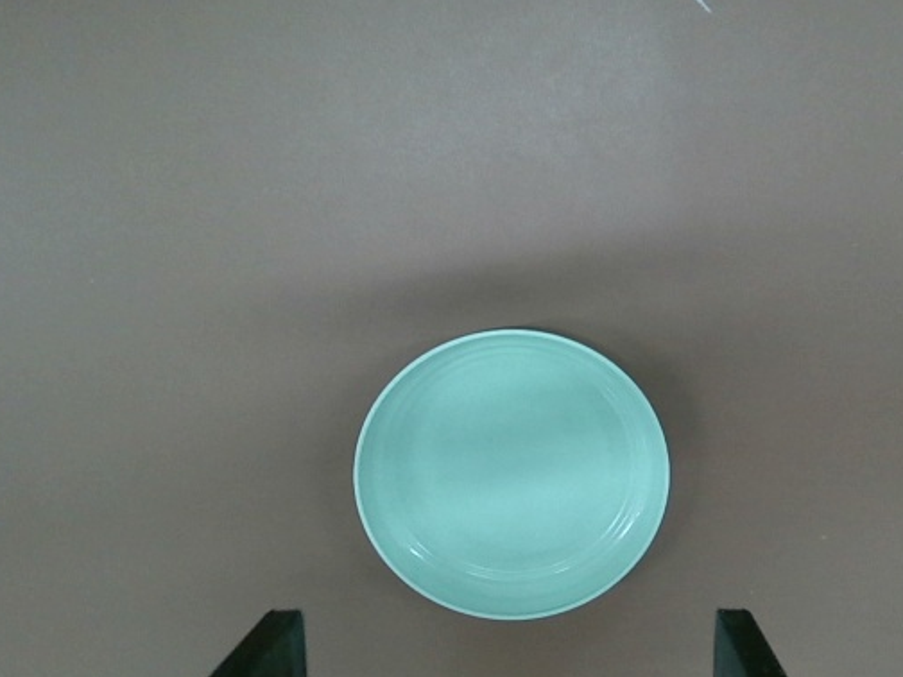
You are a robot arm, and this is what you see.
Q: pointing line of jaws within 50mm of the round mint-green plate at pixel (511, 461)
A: yes
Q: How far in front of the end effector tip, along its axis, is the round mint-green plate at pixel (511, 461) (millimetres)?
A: about 288mm
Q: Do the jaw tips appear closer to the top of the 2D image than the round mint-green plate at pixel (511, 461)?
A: no
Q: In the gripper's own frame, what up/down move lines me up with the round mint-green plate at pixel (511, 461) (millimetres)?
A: 28mm down
